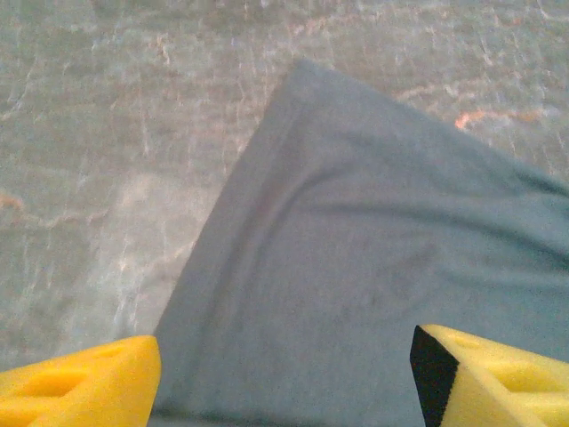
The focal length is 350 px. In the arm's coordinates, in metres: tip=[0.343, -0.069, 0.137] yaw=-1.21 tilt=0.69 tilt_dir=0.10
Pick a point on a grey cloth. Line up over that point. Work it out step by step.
Grey cloth: pixel (364, 222)
Going straight down, the gripper lands at: (244, 313)
Gap right in the picture ≈ 0.081 m
Gap up in the picture ≈ 0.059 m
Picture right, in the arm's axes = (cos(yaw), sin(yaw)) = (cos(-1.21), sin(-1.21)) = (0.353, -0.936)
Picture up, in the arm's axes = (-sin(yaw), cos(yaw)) = (0.936, 0.353)
Move = gap right * picture right + gap up * picture up = 0.081 * (0.353, -0.936) + 0.059 * (0.936, 0.353) = (0.084, -0.055) m
Goal = tip + move = (0.343, -0.069) + (0.084, -0.055) = (0.427, -0.124) m
Distance to move = sqrt(0.084^2 + (-0.055)^2) = 0.100 m
Lined up before moving (within 0.02 m)? 0.100 >= 0.02, so no
